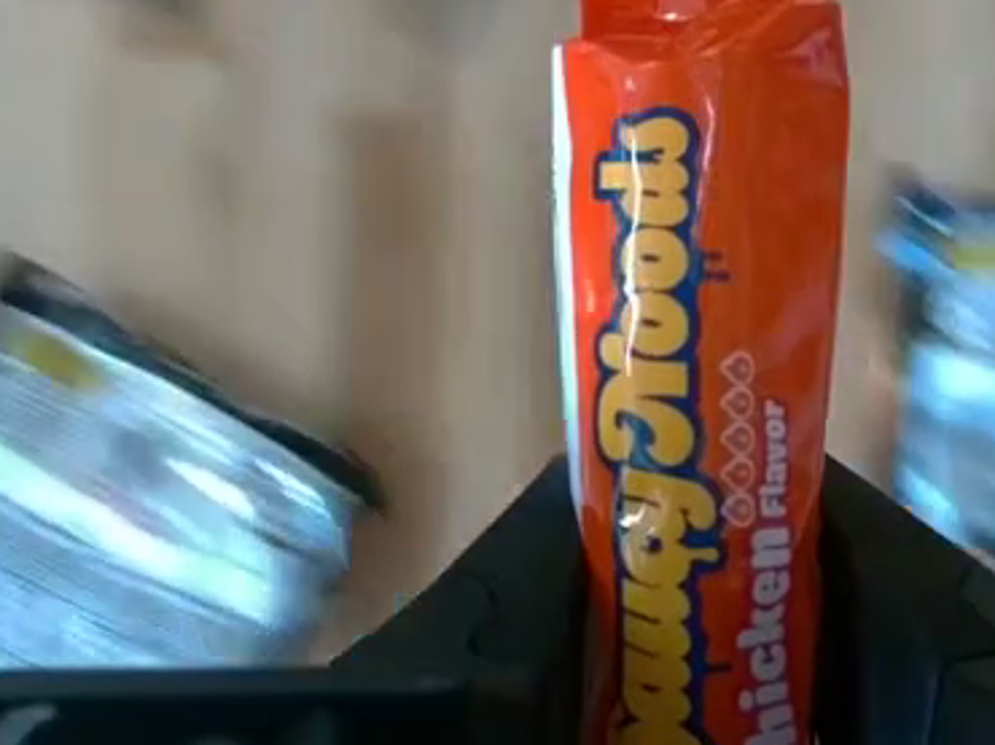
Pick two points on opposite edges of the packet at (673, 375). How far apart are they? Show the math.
Physical size ~ 2.3 cm
Edges: (563, 375), (829, 375)
Apparent size = 829 - 563 = 266 px
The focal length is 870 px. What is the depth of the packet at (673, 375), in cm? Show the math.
Depth = focal length * physical size / apparent size = 870 * 2.3 / 266 = 7.5 cm
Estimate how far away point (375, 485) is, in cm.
28.7
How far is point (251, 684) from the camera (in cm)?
3.5
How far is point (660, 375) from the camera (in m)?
0.071
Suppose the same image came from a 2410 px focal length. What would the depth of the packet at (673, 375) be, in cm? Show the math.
Depth = focal length * physical size / apparent size = 2410 * 2.3 / 266 = 20.8 cm
